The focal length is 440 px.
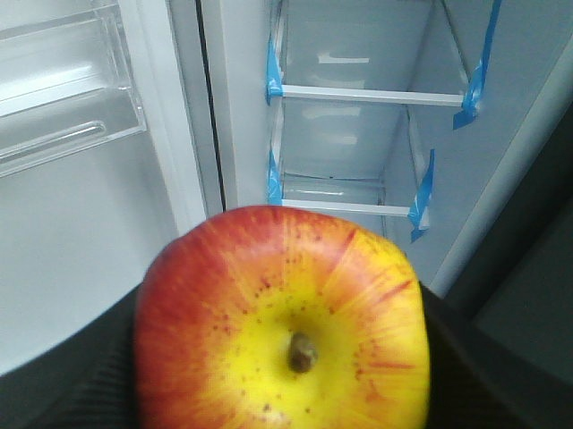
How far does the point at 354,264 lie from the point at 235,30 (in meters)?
0.327

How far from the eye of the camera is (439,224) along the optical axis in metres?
0.720

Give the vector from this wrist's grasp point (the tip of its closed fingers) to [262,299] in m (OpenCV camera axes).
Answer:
(-0.005, -0.010, -0.031)

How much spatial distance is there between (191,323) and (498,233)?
1.885ft

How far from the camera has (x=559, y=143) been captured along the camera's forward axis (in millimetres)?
471

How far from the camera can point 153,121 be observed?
0.346 metres

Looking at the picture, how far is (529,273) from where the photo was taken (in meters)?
0.561

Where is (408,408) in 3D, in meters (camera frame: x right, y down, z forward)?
(0.017, 0.030, 0.064)

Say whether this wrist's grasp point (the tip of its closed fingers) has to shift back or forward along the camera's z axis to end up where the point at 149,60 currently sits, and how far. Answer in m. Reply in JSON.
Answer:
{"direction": "forward", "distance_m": 0.206}

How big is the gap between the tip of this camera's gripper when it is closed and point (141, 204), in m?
0.353

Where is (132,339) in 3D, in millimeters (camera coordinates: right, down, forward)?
(-29, 26, 85)

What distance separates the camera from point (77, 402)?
6.5cm

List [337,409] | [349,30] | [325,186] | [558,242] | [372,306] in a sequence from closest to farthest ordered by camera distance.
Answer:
[337,409]
[372,306]
[558,242]
[349,30]
[325,186]

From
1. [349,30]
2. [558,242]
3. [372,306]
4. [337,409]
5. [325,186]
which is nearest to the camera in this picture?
[337,409]

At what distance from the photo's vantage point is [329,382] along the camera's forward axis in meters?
0.071

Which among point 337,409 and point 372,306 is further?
point 372,306

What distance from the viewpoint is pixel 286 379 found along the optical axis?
0.085m

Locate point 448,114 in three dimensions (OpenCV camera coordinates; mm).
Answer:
(260, -138, 717)

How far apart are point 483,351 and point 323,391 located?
0.105 ft

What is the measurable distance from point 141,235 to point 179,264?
1.342 ft

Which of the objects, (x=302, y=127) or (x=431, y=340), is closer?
(x=431, y=340)

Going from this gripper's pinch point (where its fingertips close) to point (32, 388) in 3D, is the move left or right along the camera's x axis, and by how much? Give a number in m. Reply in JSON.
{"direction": "left", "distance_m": 0.039}

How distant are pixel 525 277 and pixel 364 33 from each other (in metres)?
0.574

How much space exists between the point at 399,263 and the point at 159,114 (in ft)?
0.978

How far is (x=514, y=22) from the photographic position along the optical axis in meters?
0.520

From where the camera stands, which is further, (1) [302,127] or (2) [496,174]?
(1) [302,127]

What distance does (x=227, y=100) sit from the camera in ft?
1.375
